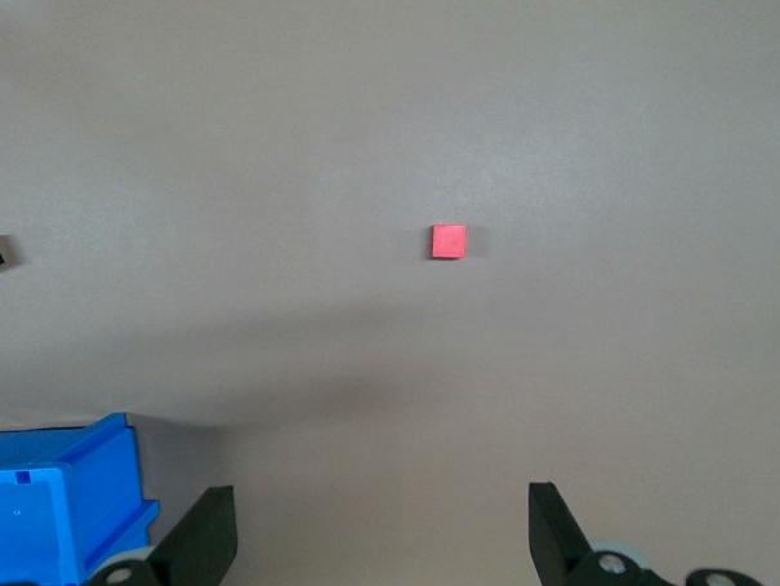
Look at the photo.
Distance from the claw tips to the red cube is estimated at 16 inches.
